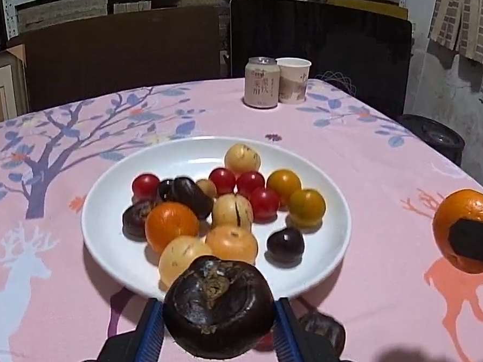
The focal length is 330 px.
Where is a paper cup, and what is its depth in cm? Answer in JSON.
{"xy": [295, 69], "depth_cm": 56.3}
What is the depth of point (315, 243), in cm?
30.5
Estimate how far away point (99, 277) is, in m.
0.283
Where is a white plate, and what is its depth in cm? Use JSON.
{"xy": [121, 256], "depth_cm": 28.4}
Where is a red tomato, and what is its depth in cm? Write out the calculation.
Position in the image: (264, 200)
Edges: (261, 188), (270, 221)
Apparent size = √((270 - 261)² + (221 - 188)²) = 34 px
Real size ≈ 3.4 cm
Distance = focal length · real size / apparent size = 330 · 3.4 / 34 = 33.0 cm
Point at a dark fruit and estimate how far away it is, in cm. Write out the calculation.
Position in the image: (216, 310)
Edges: (180, 346), (257, 270)
Apparent size = √((257 - 180)² + (346 - 270)²) = 108 px
Real size ≈ 3.8 cm
Distance = focal length · real size / apparent size = 330 · 3.8 / 108 = 11.6 cm
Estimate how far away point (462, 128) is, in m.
1.273
